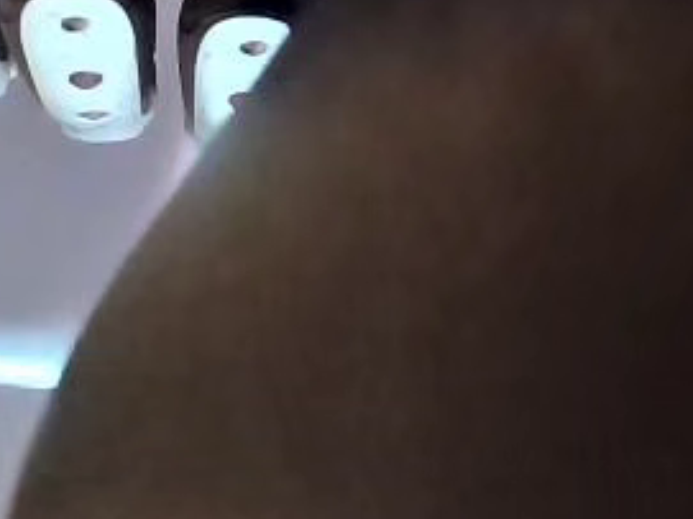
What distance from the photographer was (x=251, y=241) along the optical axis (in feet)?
0.207

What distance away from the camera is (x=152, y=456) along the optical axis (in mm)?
63

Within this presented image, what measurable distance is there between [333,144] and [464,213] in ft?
0.046

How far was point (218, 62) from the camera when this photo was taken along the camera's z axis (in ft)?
0.337

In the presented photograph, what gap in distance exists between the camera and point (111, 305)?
0.225 feet

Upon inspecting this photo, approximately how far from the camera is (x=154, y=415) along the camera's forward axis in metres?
0.064

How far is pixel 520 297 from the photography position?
0.055m

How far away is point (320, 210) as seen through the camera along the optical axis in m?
0.062

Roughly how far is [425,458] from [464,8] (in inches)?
1.31

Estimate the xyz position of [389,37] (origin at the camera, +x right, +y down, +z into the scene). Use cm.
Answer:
(0.3, -1.8, 6.0)

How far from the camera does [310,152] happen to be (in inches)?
2.61

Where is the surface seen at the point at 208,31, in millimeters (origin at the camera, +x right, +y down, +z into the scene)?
(-19, -31, 101)

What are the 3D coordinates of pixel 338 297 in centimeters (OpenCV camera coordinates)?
(-0.1, 0.3, 5.8)

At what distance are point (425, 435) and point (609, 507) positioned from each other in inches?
0.48

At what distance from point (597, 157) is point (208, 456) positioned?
0.036 m

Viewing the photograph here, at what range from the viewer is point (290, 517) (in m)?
0.059
